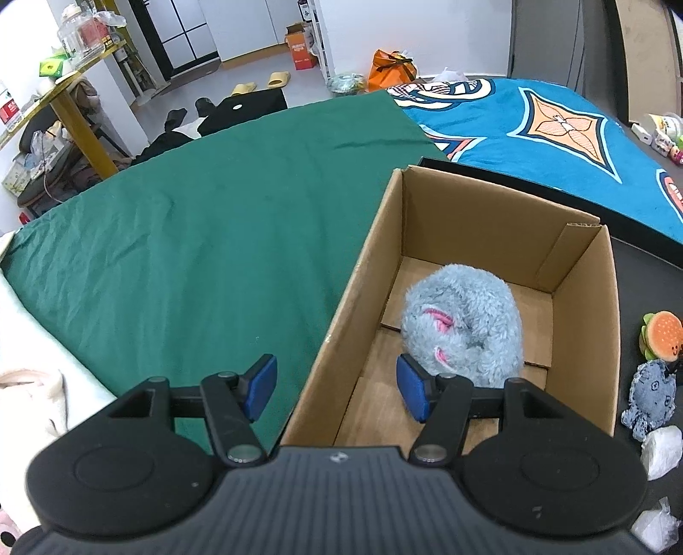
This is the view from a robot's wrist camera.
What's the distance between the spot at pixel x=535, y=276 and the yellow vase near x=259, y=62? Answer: I can't spot any yellow vase.
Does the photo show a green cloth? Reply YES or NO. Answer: YES
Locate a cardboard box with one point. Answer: x=363, y=273
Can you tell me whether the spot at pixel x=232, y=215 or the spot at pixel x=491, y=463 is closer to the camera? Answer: the spot at pixel x=491, y=463
